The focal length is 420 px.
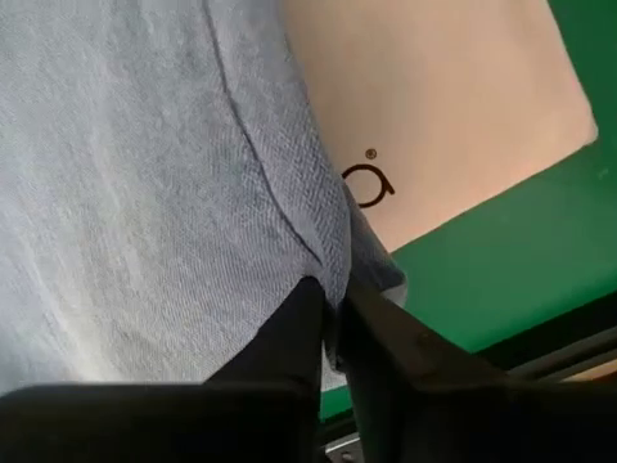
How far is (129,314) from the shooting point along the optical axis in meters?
0.17

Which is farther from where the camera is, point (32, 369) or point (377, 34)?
point (32, 369)

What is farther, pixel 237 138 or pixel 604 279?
pixel 604 279

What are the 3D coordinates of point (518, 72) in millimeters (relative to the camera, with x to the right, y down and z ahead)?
(72, -54, 147)

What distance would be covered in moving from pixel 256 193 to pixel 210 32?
50 mm

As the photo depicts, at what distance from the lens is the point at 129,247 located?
0.514 feet

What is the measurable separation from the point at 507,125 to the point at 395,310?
0.341 ft

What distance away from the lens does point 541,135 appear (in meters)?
0.16

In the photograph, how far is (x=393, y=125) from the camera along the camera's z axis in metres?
0.16

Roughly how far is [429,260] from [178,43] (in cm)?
13.0

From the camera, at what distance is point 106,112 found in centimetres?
13.7

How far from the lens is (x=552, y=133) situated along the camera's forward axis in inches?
6.15

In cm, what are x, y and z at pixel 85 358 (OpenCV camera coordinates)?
(-10.0, 5.7, 18.0)

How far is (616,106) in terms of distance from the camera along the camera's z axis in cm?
15.3

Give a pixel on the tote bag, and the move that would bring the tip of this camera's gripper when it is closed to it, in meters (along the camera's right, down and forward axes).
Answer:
(453, 116), offset (0.049, -0.061, 0.046)

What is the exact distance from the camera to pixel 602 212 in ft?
0.56
